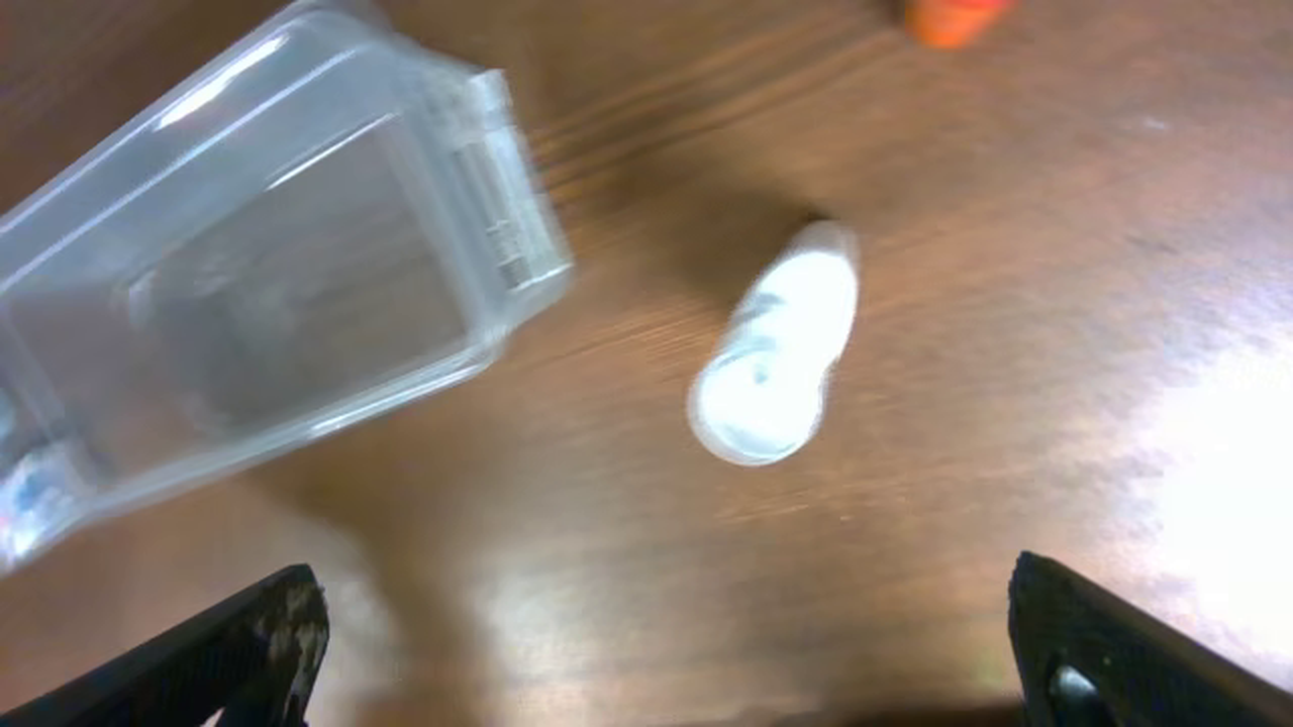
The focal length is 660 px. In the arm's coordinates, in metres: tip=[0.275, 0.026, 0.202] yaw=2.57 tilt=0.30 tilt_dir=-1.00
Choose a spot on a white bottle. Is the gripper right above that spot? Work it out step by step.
White bottle: at (756, 402)
Spot straight below the gripper: (723, 416)
Error right in the image ~ 0.007 m
Error up in the image ~ 0.003 m
Image right, in the arm's axes = (cos(yaw), sin(yaw)) = (cos(2.57), sin(2.57)) = (-0.841, 0.541)
Image up, in the arm's axes = (-sin(yaw), cos(yaw)) = (-0.541, -0.841)
Move = error right * image right + error up * image up = 0.007 * (-0.841, 0.541) + 0.003 * (-0.541, -0.841) = (-0.008, 0.001) m
Goal = tip + move = (0.275, 0.026) + (-0.008, 0.001) = (0.267, 0.027) m
Distance to move = sqrt((-0.008)**2 + 0.001**2) = 0.008 m
Lined up (within 0.02 m)? 0.008 < 0.02, so yes
